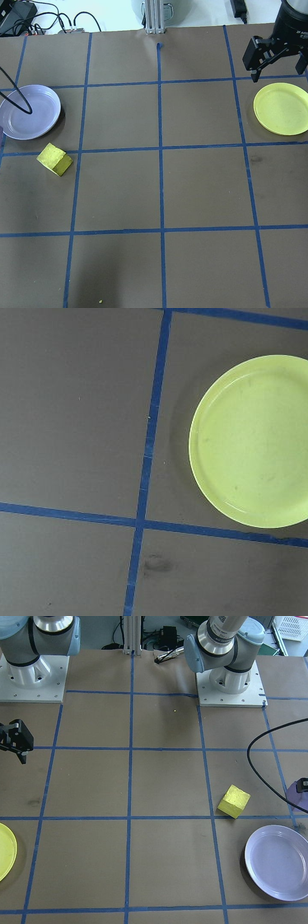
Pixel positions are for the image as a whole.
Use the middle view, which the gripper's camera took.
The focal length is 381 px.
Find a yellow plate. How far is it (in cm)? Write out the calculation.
Position in the image: (272, 441)
Opposite edges: (273, 355), (273, 528)
Size in the image = 528 - 355 = 173 px
Physical size ≈ 18.9 cm
Distance from the camera = focal length * physical size / size in the image = 381 * 18.9 / 173 = 41.6 cm
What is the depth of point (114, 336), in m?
0.413
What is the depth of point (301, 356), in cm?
42.1
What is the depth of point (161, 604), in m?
0.462
